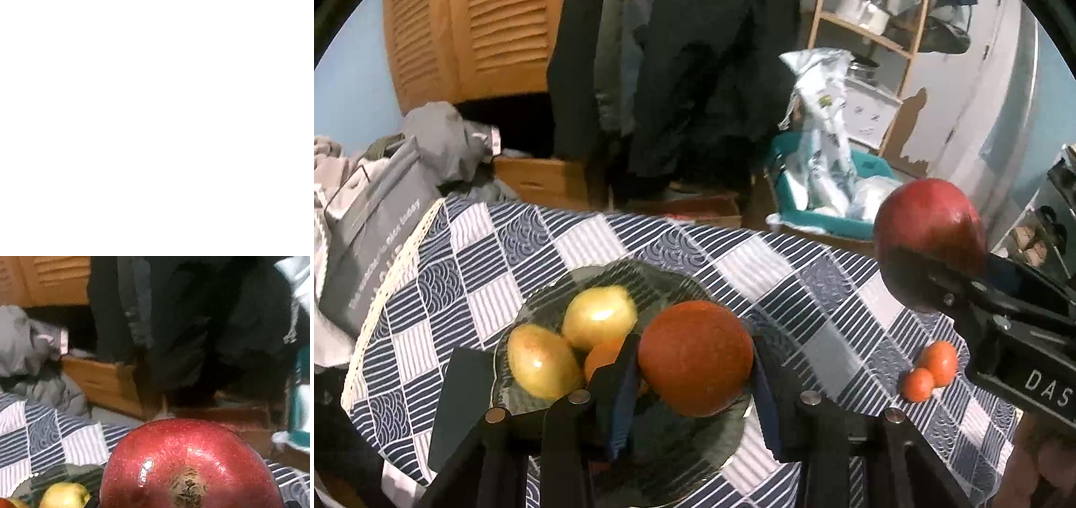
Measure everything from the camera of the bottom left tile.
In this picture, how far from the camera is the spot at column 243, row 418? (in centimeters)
75.2
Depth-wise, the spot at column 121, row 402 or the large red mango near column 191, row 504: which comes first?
large red mango near column 191, row 504
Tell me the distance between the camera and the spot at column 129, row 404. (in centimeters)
94.1
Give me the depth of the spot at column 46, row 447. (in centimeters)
45.9
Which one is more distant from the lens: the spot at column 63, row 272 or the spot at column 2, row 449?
spot at column 63, row 272
